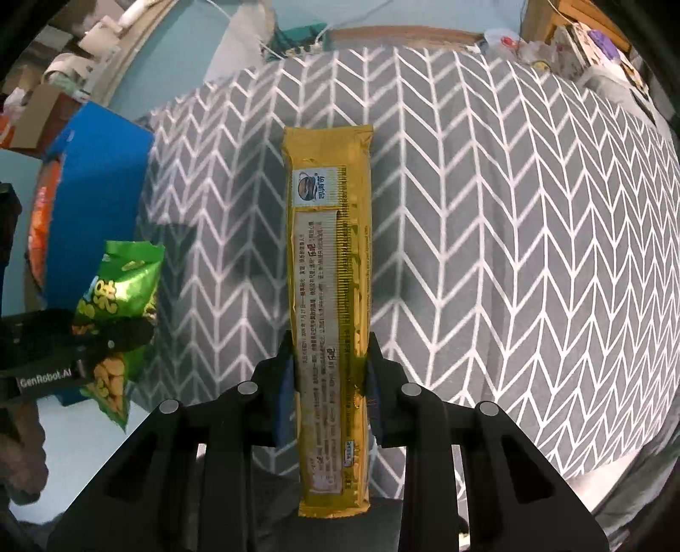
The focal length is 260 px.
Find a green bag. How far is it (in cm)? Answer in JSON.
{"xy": [123, 297], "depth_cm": 14.2}
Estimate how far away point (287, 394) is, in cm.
8.7
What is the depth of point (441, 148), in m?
0.147
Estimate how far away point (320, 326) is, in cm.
10.6
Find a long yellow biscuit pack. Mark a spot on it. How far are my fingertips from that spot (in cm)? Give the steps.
Where the fingertips would meet: at (330, 347), depth ≈ 12.9 cm
Long yellow biscuit pack: at (332, 263), depth ≈ 10.6 cm
Forward = object depth − fingertip depth = 10.6 − 12.9 = -2.3 cm
Right of the fingertips ≈ 0.0 cm
Down from the fingertips ≈ -4.1 cm
Distance = √(forward² + right² + down²) = √((-2.3)² + 0.0² + (-4.1)²) = 4.7 cm
